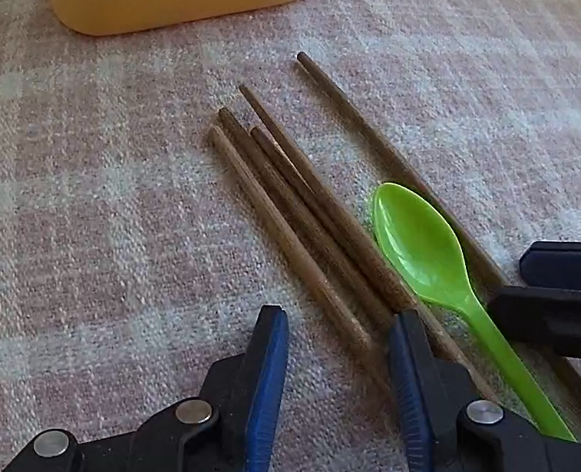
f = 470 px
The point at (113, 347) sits 11.8 cm from the camera.
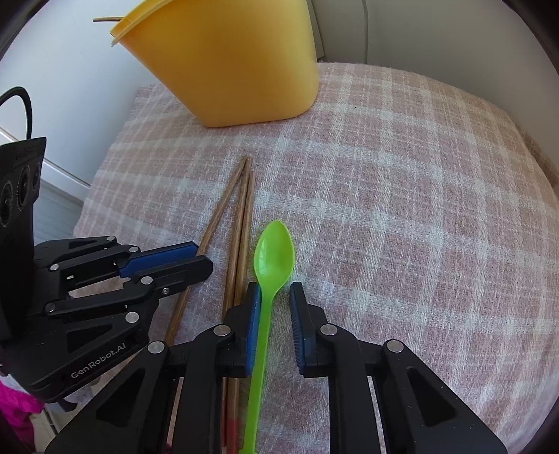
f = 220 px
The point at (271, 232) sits 13.5 cm from the camera.
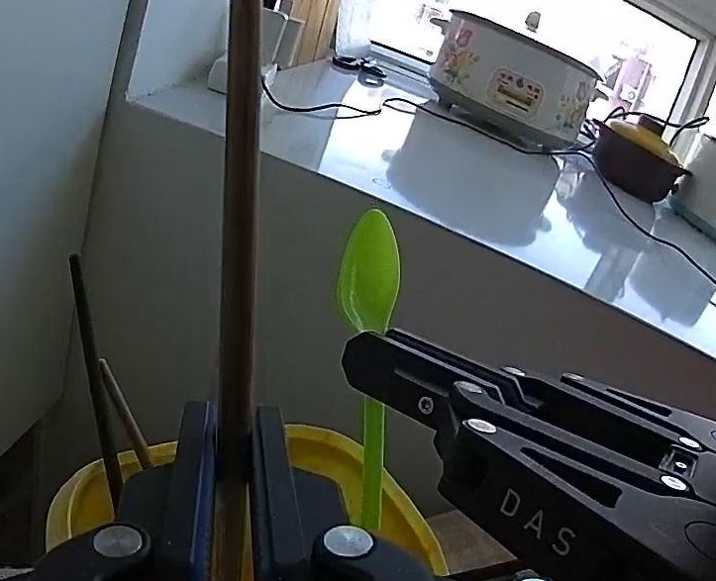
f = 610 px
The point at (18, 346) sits 43.4 cm from the camera.
